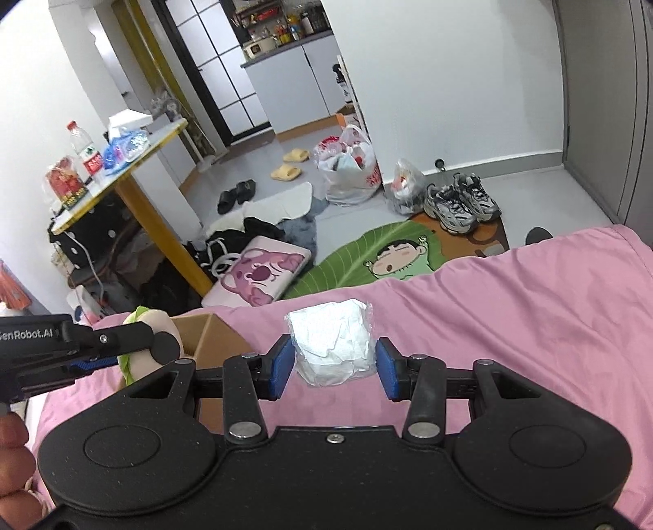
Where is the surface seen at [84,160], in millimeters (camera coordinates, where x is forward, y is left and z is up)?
(590, 701, 306)

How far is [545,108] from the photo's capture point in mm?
905

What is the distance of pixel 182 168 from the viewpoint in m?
2.360

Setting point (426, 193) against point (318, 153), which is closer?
point (426, 193)

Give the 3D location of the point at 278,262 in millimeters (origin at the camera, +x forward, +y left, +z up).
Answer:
(1091, 207, 29)

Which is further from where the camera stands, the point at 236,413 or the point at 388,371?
the point at 388,371

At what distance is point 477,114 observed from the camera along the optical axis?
1.003 meters

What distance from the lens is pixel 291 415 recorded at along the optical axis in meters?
0.308

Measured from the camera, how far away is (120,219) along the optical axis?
1.139m

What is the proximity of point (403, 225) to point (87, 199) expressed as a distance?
1.046 metres

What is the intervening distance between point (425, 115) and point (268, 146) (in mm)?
1626

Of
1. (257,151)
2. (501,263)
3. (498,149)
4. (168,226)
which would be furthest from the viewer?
(257,151)

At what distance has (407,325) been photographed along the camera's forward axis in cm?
33.4

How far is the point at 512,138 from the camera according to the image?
1039mm

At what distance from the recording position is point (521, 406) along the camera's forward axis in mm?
59

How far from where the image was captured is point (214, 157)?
264.8cm

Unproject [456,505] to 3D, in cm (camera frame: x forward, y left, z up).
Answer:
(3.5, -1.9, -3.8)

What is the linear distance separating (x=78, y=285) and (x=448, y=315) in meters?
1.426

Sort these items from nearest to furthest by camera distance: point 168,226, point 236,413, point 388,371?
point 236,413 → point 388,371 → point 168,226

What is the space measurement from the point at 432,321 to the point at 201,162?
2866 millimetres

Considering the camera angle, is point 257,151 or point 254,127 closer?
point 257,151

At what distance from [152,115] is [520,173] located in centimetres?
277.9

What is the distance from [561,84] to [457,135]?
0.554 metres
